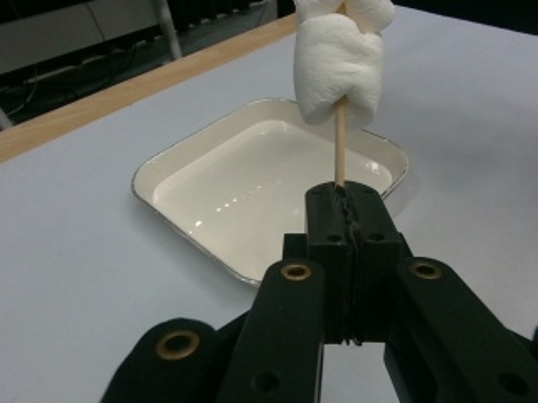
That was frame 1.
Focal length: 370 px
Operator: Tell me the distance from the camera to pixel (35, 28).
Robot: Depth: 143.9 cm.
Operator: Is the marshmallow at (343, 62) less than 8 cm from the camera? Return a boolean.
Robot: False
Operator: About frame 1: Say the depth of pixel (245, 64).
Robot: The camera is 41.5 cm from pixel (245, 64).
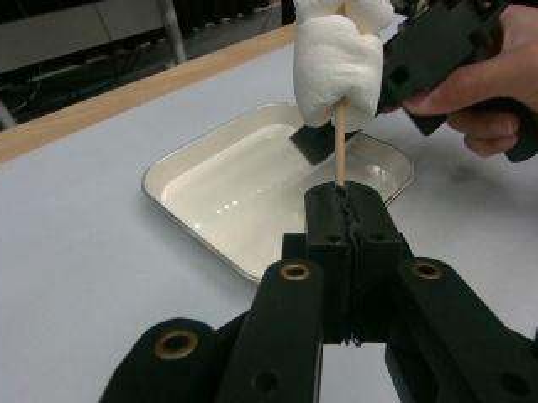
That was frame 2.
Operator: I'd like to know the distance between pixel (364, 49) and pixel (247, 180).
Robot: Straight line: 15.2 cm.
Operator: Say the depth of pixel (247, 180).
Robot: About 27.8 cm.
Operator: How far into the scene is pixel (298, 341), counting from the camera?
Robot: Maybe 5.6 cm.
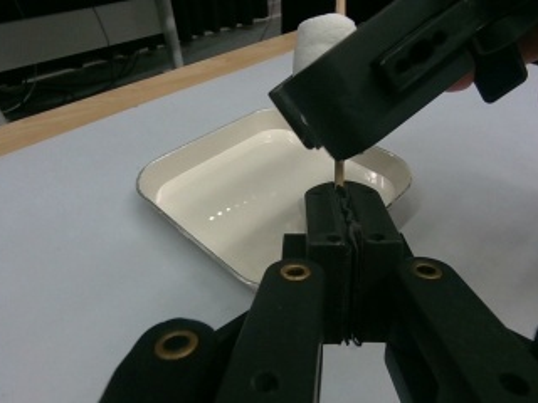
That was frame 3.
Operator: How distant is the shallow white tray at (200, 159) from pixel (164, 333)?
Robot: Roughly 23.9 cm in a straight line.
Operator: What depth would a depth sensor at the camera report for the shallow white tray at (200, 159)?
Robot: About 29.3 cm from the camera.
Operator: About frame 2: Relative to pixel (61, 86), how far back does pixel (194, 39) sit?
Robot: About 33.6 cm.
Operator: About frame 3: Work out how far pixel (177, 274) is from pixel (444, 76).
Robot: They're about 18.0 cm apart.
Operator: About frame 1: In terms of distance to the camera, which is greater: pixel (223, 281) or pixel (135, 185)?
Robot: Pixel (135, 185) is further.
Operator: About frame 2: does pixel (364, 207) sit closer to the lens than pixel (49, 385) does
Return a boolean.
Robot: True
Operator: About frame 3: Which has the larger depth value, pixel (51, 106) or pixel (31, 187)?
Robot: Pixel (51, 106) is farther.
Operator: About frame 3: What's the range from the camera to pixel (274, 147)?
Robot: It's 30.8 cm away.
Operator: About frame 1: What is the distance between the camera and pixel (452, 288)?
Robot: It's roughly 6.5 cm from the lens.
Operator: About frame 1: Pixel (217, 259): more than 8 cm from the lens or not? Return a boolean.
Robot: True
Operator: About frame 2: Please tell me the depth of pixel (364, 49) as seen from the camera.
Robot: It's roughly 14.2 cm from the lens.
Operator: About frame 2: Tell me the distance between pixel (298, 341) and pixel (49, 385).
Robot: roughly 18.0 cm
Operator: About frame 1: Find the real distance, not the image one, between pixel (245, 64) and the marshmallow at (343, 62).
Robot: It comes to 29.4 cm.
